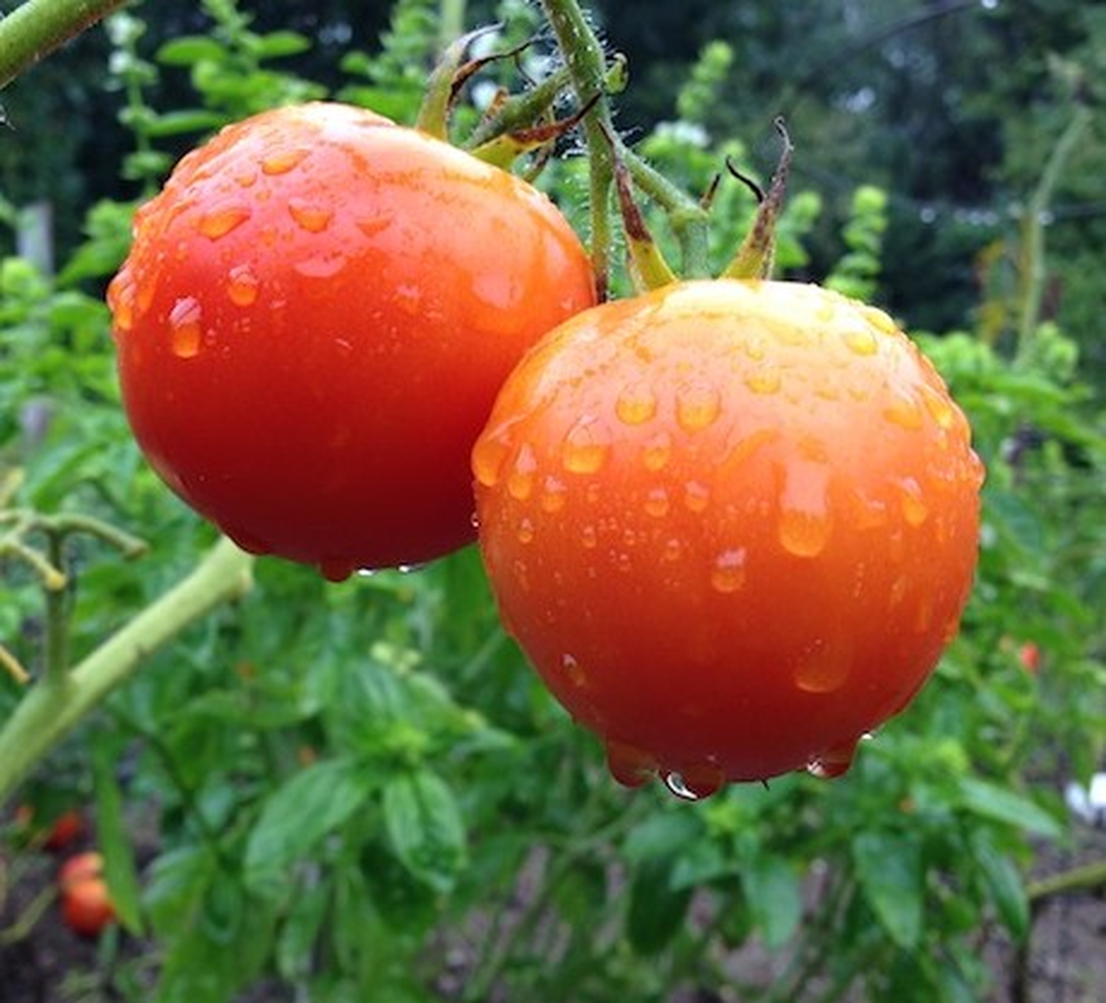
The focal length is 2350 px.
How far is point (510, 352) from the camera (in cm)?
35.3
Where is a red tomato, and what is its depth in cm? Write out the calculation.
Location: (729, 527)
Opposite edges: (667, 292), (792, 768)
Span in pixels = √((792 − 667)² + (768 − 292)²) = 492 px
True span ≈ 7.0 cm
Distance = focal length × true span ÷ span in pixels = 2350 × 7.0 ÷ 492 = 33.4 cm
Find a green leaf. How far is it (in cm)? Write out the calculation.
Location: (116, 840)
Opposite edges: (99, 744), (131, 932)
Span in pixels = √((131 − 99)² + (932 − 744)²) = 191 px
True span ≈ 5.1 cm
Distance = focal length × true span ÷ span in pixels = 2350 × 5.1 ÷ 191 = 62.7 cm
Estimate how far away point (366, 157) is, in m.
0.351
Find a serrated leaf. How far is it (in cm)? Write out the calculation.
Location: (304, 816)
Opposite edges: (246, 874), (359, 763)
Span in pixels = √((359 − 246)² + (874 − 763)²) = 158 px
True span ≈ 4.2 cm
Distance = focal length × true span ÷ span in pixels = 2350 × 4.2 ÷ 158 = 62.5 cm
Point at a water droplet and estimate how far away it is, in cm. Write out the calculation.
Location: (804, 511)
Opposite edges: (801, 556), (806, 463)
Span in pixels = √((806 − 801)² + (556 − 463)²) = 93 px
True span ≈ 1.3 cm
Distance = focal length × true span ÷ span in pixels = 2350 × 1.3 ÷ 93 = 32.8 cm
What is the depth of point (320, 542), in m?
0.361
